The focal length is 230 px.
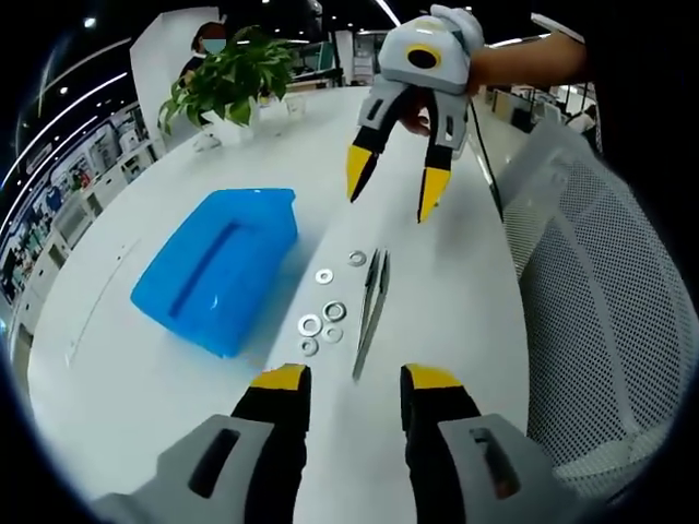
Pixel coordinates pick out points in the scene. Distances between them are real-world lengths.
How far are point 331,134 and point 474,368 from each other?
52.9 centimetres

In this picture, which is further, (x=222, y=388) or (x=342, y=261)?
(x=342, y=261)

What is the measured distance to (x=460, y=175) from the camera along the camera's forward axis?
1.085 feet

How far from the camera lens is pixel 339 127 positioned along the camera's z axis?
525 mm

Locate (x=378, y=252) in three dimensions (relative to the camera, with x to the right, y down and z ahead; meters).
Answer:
(0.023, -0.011, 0.226)

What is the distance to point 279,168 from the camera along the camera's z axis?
1.230ft

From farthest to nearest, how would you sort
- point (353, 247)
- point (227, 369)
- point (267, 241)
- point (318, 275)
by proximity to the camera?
point (353, 247), point (318, 275), point (267, 241), point (227, 369)

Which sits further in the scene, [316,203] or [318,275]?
[316,203]

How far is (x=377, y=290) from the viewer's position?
0.197m

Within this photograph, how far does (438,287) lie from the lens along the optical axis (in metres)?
0.196

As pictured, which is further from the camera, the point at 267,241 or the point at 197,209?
the point at 197,209

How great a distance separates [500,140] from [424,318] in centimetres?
354.9

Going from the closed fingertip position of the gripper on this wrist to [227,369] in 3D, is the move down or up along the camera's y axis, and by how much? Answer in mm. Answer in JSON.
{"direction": "down", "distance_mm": 27}

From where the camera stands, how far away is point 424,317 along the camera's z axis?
0.178 metres

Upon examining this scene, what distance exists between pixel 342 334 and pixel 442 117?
7.90 inches

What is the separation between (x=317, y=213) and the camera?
27.6 centimetres

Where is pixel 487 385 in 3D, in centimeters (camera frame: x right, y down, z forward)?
(9.9, 9.2, 13.4)

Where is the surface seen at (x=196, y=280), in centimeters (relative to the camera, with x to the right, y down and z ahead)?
(-17.5, 1.8, 21.1)

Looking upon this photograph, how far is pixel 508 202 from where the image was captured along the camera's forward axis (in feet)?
0.947

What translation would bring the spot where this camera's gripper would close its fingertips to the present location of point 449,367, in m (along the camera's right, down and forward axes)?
(0.067, 0.019, 0.034)

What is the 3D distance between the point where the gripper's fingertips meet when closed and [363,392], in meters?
0.041

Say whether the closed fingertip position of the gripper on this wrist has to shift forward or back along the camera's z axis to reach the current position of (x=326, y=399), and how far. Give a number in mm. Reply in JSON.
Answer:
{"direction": "forward", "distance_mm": 25}

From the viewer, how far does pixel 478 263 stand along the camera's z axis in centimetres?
21.0

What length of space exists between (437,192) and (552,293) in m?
0.186

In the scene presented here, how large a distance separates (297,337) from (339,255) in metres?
0.091

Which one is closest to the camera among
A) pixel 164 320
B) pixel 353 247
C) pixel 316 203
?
pixel 164 320

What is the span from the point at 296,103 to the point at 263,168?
0.385 metres
